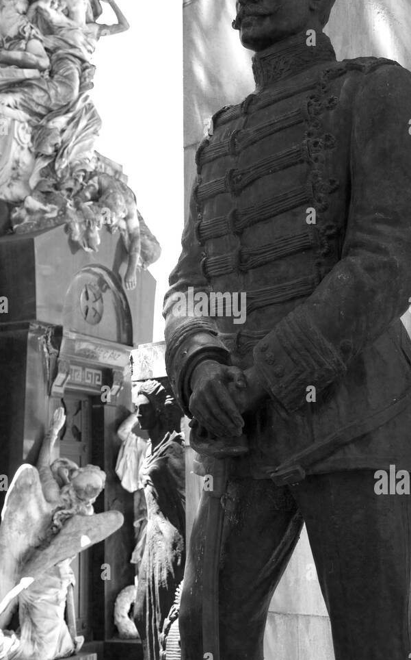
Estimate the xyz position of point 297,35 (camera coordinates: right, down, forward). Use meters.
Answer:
(0.26, -0.85, 3.02)

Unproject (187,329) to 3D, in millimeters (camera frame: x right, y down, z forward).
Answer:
(-51, -1, 2889)

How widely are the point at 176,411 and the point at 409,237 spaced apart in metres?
6.37

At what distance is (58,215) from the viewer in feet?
41.7

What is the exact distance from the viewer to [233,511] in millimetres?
2854

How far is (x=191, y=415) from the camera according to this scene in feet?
9.09

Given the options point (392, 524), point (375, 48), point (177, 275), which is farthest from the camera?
point (375, 48)

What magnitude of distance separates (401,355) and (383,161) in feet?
1.70

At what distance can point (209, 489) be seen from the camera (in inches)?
113

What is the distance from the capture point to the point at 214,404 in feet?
8.73

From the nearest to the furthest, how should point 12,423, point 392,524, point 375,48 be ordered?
point 392,524 → point 375,48 → point 12,423

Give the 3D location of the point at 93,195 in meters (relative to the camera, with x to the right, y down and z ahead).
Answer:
(-1.47, -1.76, 13.70)

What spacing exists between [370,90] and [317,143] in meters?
0.19

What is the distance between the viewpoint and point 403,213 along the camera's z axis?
8.78 feet

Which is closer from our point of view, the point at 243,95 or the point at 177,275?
the point at 177,275

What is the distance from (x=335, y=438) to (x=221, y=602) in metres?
0.57

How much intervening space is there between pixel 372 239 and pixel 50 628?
889cm

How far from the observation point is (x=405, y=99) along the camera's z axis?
2.75 metres

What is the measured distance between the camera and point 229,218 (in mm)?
3014

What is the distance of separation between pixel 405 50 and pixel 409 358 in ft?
7.27

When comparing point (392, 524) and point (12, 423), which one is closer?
point (392, 524)

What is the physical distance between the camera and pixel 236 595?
9.24ft

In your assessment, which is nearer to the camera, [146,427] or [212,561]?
[212,561]
